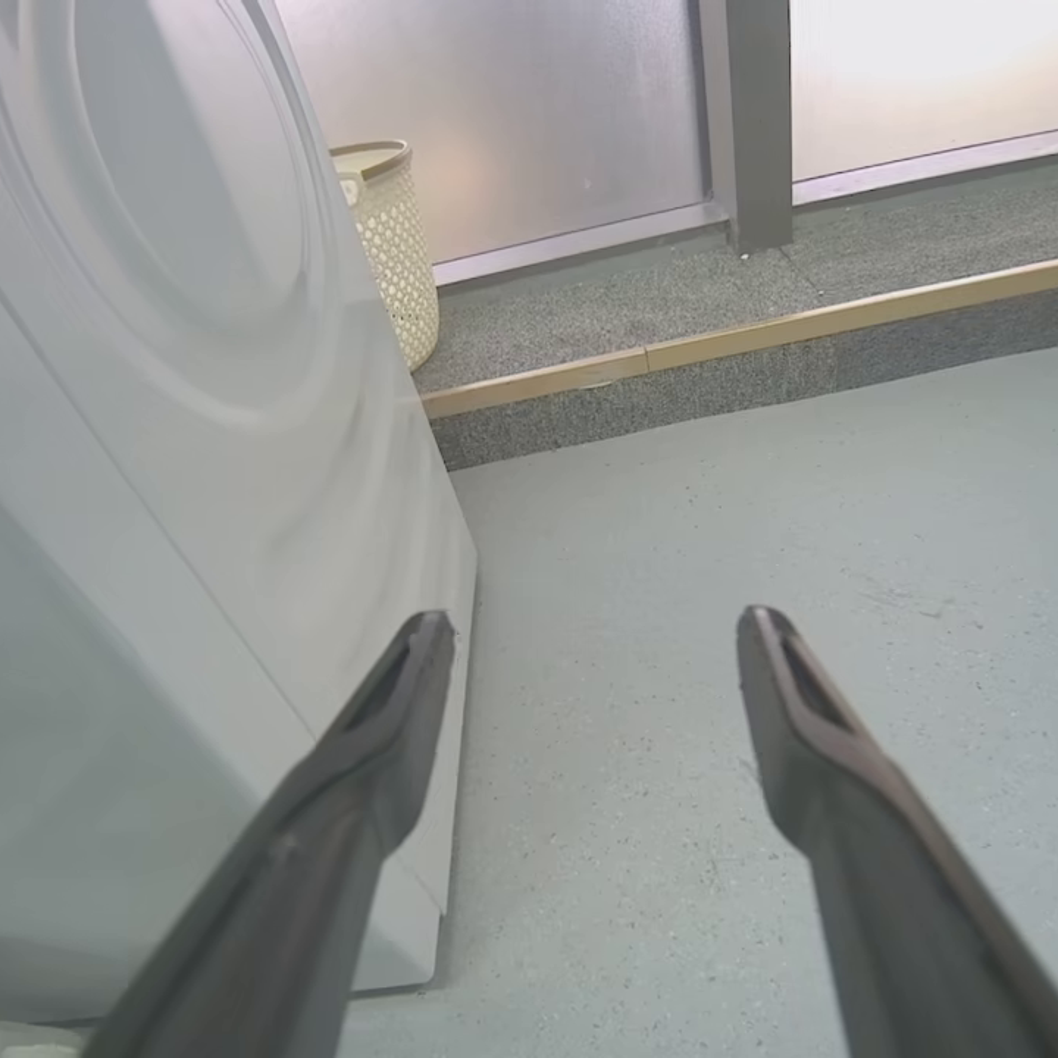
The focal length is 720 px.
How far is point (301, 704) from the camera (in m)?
0.381
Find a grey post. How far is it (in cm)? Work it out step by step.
Location: (757, 119)
Edge pixels: (707, 126), (791, 122)
Size in pixels = sqrt((791 - 707)^2 + (126 - 122)^2) = 84 px
Real size: about 11.6 cm
Distance from the camera = focal length * real size / size in pixels = 720 * 11.6 / 84 = 99.4 cm
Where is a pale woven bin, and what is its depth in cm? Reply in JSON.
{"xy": [372, 163], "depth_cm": 81.9}
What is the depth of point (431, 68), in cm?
96.0
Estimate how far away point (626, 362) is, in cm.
93.5
